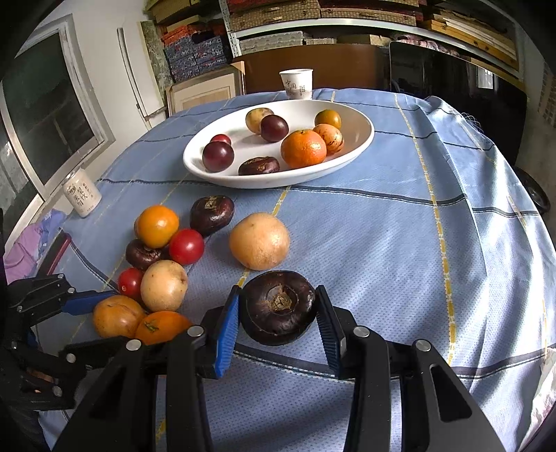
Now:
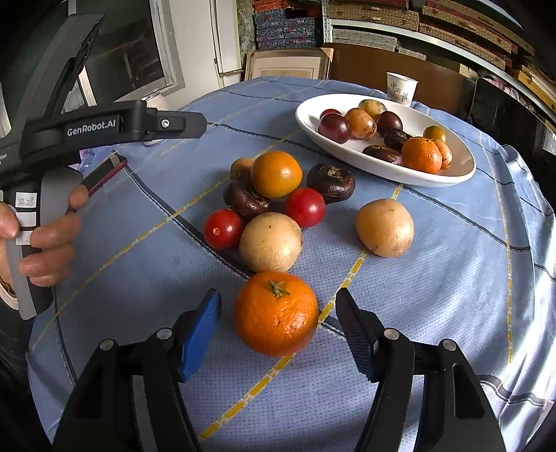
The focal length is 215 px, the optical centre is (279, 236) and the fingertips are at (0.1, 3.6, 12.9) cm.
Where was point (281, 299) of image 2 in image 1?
[154, 334]
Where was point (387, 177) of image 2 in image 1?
[266, 186]
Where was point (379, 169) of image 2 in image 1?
[253, 183]
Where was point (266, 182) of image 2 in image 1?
[148, 237]
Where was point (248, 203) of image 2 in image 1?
[142, 258]
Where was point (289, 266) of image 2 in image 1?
[176, 302]
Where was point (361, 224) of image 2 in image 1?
[231, 247]
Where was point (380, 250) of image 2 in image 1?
[253, 266]
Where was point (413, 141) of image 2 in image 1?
[287, 139]
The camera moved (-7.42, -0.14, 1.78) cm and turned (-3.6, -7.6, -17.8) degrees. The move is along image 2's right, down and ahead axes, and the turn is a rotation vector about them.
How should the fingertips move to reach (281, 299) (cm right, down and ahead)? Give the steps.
Same point in image 1: (154, 334)
Lens distortion: too large to triangulate
Depth by eye ≈ 9.7 cm
Right of the camera = (x - centre x) * depth / focal length = (281 - 279) * 9.7 / 215 = 0.1 cm
Down from the camera = (y - centre y) * depth / focal length = (299 - 236) * 9.7 / 215 = 2.8 cm
Offset = (right, down, depth) - fingertips = (0.1, 2.8, 9.7) - (0.1, 3.6, 12.9) = (0.0, -0.8, -3.2) cm
Between the fingers? maybe
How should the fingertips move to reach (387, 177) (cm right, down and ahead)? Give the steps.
Same point in image 1: (266, 186)
Lens distortion: too large to triangulate
Depth by eye ≈ 18.1 cm
Right of the camera ≈ 10.3 cm
Down from the camera ≈ -5.7 cm
Offset = (right, down, depth) - fingertips = (10.3, -5.7, 18.1) - (0.1, 3.6, 12.9) = (10.2, -9.3, 5.2) cm
Between the fingers? no
